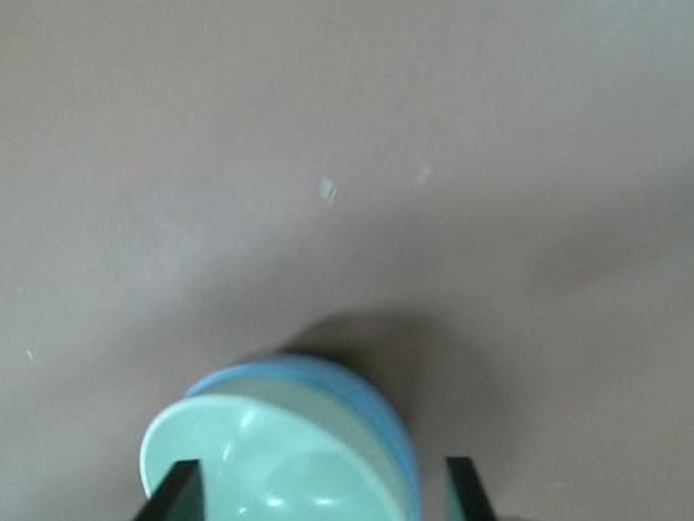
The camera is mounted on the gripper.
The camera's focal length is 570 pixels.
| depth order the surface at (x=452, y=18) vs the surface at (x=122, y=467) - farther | surface at (x=122, y=467) |
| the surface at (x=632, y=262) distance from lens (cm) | 24.2 |
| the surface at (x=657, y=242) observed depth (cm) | 23.7 |
